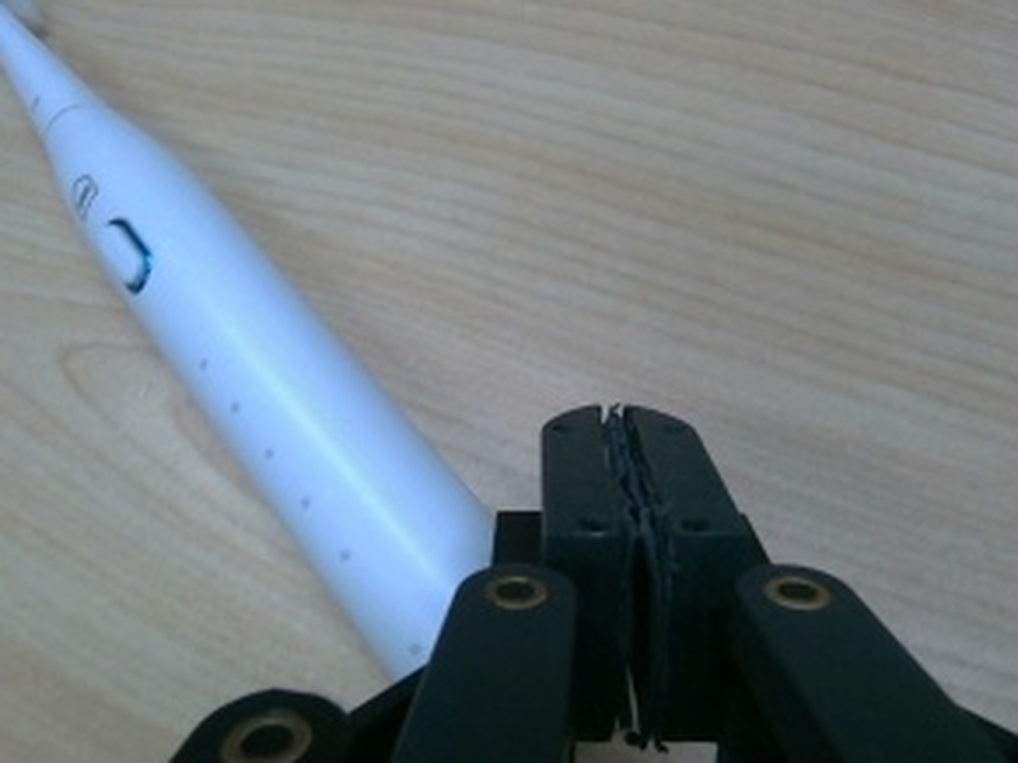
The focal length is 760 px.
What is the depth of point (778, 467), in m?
0.128
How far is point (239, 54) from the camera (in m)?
0.178
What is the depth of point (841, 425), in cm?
13.1
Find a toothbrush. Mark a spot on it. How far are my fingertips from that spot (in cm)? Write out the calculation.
Where the fingertips would meet: pixel (608, 463), depth: about 11.2 cm
Toothbrush: pixel (386, 519), depth: about 9.4 cm
Ahead = object depth - fingertip depth = 9.4 - 11.2 = -1.8 cm
Right of the fingertips: about -2.9 cm
Down from the fingertips: about 0.6 cm
Distance = sqrt(ahead^2 + right^2 + down^2) = sqrt((-1.8)^2 + (-2.9)^2 + 0.6^2) = 3.5 cm
